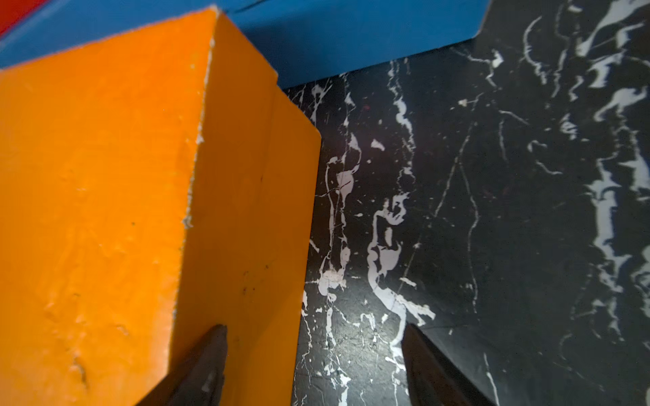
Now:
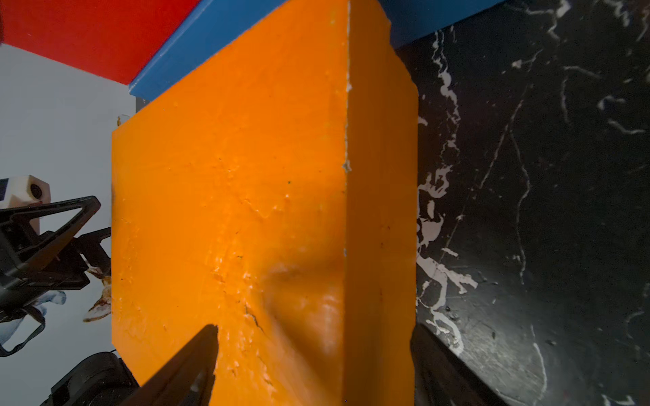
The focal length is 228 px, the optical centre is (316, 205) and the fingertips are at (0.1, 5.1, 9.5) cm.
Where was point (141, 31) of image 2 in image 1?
out of view
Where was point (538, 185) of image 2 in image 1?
[485, 216]
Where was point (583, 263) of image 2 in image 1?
[524, 290]
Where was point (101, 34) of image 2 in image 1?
out of view
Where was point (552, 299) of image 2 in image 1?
[501, 327]
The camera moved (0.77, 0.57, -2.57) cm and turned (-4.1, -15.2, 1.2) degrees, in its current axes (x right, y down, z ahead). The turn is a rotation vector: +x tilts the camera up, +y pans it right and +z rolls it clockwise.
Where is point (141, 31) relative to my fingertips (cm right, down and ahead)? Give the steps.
Match in image 1: out of view, so can't triangulate
Depth by eye ≈ 17.2 cm
Right of the camera ≈ -13.3 cm
Down from the camera ≈ -12.3 cm
Offset = (right, down, depth) − fingertips = (-13.3, -12.3, 17.2) − (0.1, 5.1, 9.5) = (-13.4, -17.4, 7.7) cm
Is that point where the fingertips would close? no
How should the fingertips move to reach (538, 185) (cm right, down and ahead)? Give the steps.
Match in image 1: (485, 216)
Lens distortion: small
Without the rotation = (485, 216) rotated by (4.1, 15.2, -1.2) degrees = (605, 195)
Disparity in x = 605 − 538 = 67 px
Pixels from centre = 605 − 316 = 289 px
Depth = (focal length × move right − pixels from centre × move ahead) / disparity = (228 × 0.77 − 289 × (-2.57)) / 67 = (175.56 − (-742.73)) / 67 = 918.29 / 67 = 13.7 cm
Right of the camera ≈ 13.5 cm
Down from the camera ≈ -1.1 cm
Offset = (right, down, depth) − fingertips = (13.5, -1.1, 13.7) − (0.1, 5.1, 9.5) = (13.4, -6.2, 4.2) cm
Is that point where the fingertips would close? no
